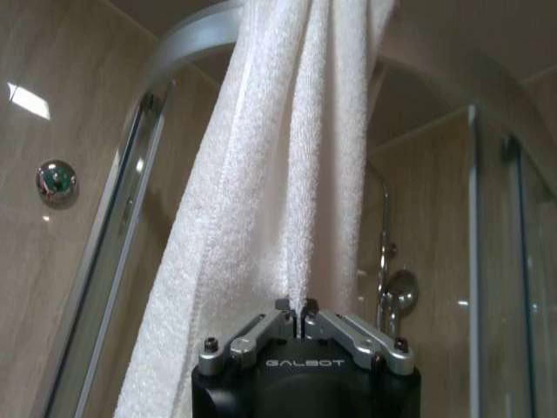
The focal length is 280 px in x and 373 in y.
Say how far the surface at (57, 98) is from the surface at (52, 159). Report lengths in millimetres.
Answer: 127
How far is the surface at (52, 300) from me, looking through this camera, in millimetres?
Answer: 694
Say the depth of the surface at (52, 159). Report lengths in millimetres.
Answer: 735
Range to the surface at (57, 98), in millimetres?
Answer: 754
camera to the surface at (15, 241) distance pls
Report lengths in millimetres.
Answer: 674
